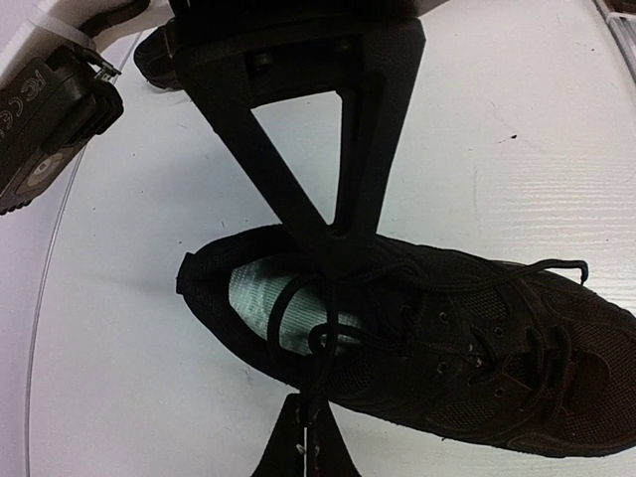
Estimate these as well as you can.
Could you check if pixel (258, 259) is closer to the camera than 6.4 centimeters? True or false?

false

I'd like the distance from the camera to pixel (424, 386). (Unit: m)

Roughly 0.117 meters from the viewpoint.

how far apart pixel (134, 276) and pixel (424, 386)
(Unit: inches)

About 11.8 inches apart.

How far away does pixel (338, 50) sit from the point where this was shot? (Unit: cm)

7.6 centimeters or so.

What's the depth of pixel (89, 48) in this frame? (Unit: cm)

Pixel (89, 48) sits about 7.8 centimeters away.

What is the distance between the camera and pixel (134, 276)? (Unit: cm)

About 31.5 centimeters from the camera.

